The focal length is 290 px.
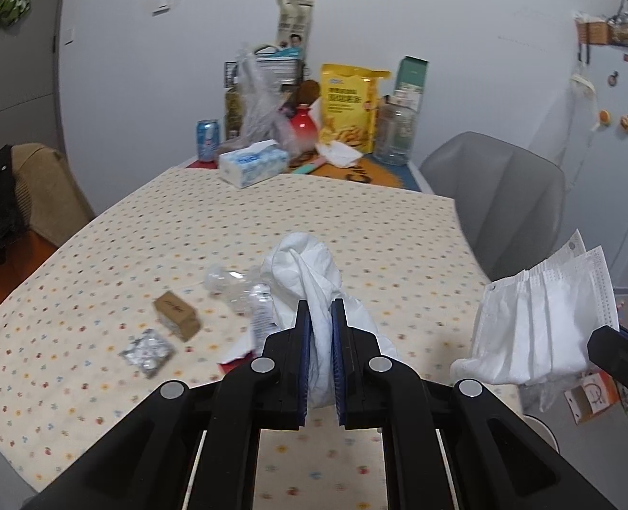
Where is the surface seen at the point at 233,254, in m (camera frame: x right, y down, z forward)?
(-0.115, 0.000, 0.409)

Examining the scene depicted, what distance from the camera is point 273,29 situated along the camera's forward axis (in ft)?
2.766

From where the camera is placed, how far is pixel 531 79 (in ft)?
2.526

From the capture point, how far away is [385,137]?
2.688 ft

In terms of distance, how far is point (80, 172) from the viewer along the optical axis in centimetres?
131.7

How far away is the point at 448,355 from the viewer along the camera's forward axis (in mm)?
285

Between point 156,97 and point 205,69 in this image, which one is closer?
point 205,69

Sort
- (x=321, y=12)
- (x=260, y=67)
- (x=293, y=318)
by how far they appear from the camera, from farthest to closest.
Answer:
(x=321, y=12), (x=260, y=67), (x=293, y=318)

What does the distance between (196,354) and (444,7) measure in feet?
4.039

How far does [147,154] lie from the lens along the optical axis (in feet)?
3.900

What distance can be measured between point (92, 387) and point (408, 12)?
1.257m

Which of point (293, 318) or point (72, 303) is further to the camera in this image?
point (72, 303)

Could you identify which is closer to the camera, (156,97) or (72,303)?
(72,303)

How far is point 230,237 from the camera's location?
1.467 feet

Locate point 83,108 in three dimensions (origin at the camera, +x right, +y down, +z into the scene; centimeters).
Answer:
(-127.5, -77.3, 108.8)

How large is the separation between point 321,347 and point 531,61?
1317 millimetres

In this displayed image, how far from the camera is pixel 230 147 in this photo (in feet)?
2.295

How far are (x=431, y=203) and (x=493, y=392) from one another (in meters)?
0.462

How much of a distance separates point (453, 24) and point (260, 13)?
2.370 feet

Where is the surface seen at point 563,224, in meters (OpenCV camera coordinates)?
(1.060, -0.106, 0.913)

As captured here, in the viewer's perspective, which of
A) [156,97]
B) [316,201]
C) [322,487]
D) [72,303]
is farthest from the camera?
[156,97]

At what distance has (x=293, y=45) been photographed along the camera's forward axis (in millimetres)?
813

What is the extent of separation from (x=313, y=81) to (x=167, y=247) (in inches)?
32.21
